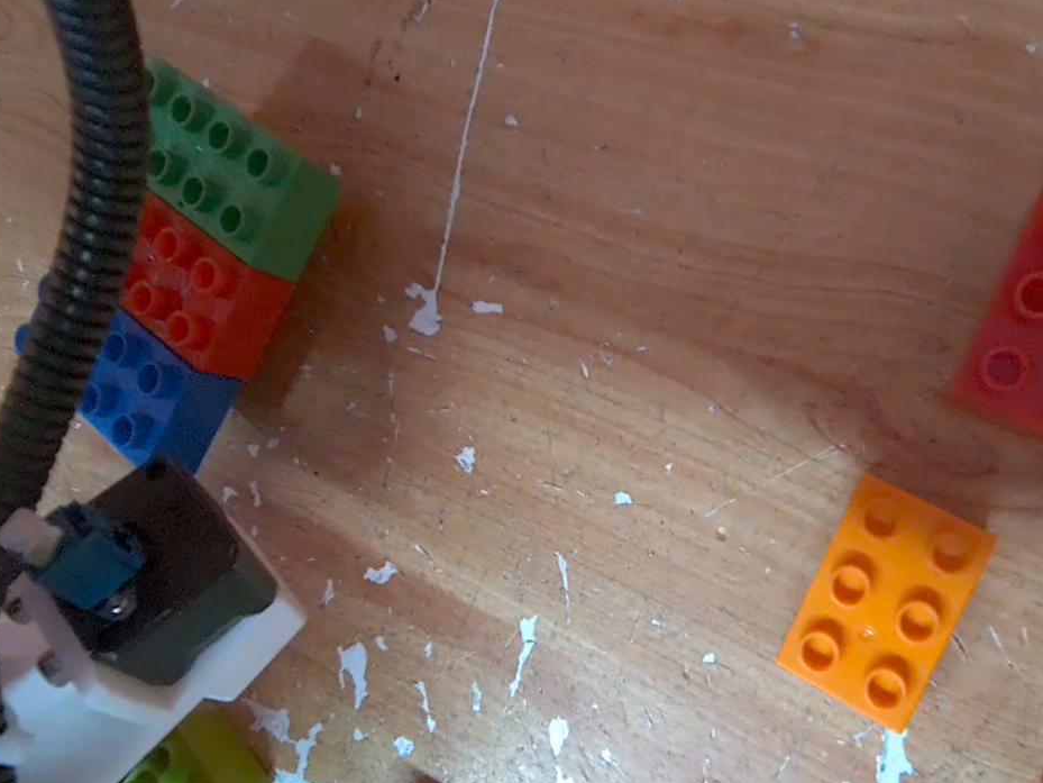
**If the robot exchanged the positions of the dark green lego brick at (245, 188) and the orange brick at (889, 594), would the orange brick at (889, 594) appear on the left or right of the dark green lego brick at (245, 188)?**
left

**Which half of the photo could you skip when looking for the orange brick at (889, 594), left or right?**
left

